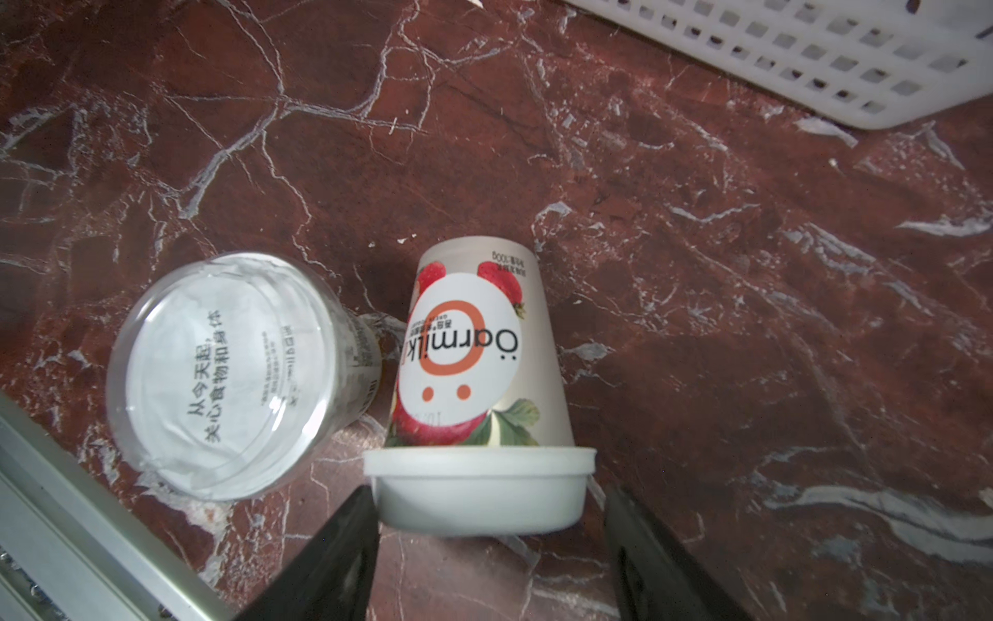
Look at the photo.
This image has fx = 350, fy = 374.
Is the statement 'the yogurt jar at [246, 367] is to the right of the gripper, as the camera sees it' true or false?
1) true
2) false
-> 2
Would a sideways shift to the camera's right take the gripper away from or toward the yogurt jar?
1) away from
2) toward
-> 1
